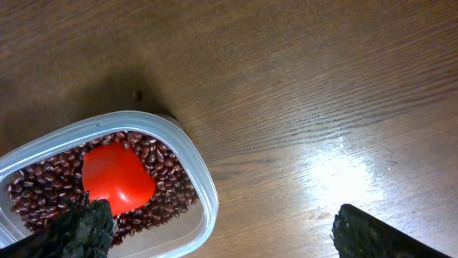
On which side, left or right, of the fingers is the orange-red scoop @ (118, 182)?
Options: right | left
left
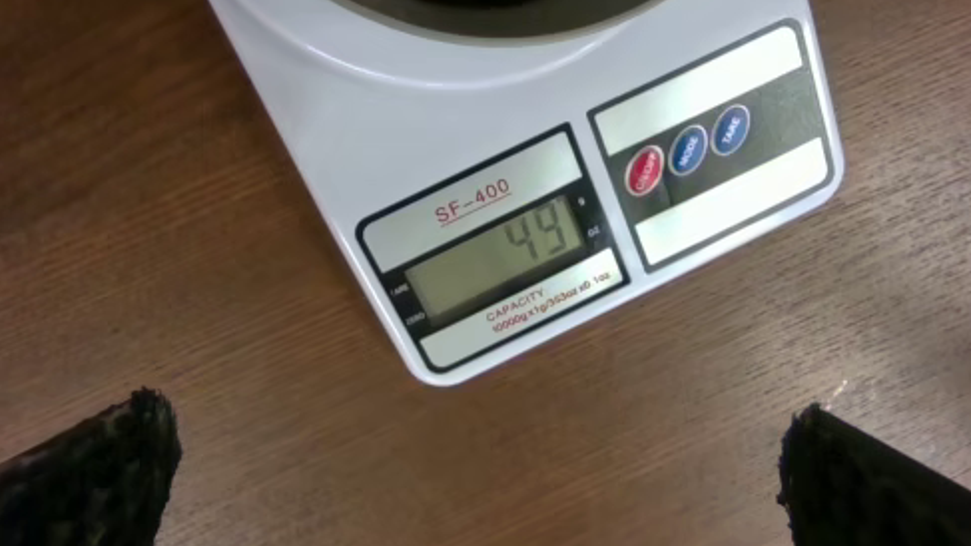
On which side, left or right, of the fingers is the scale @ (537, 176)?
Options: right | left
right
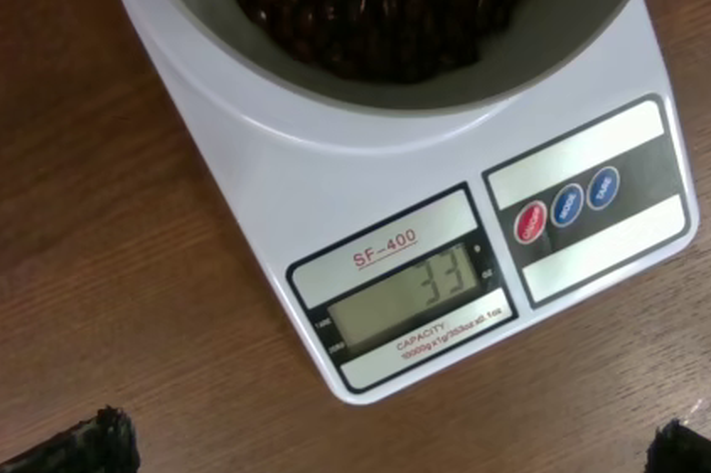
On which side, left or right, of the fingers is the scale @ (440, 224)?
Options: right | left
right
